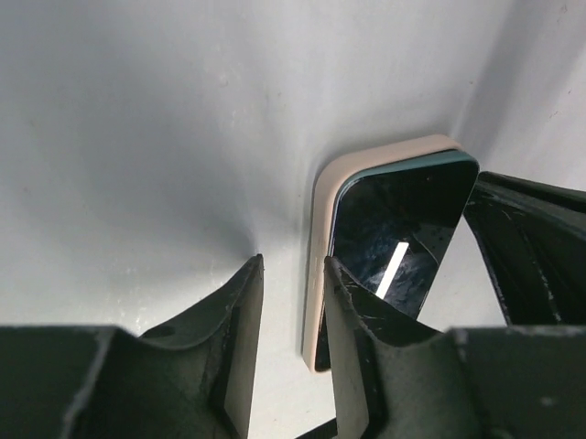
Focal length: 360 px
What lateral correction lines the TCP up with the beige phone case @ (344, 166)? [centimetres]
Right by 2.1 centimeters

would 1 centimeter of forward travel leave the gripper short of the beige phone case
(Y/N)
Y

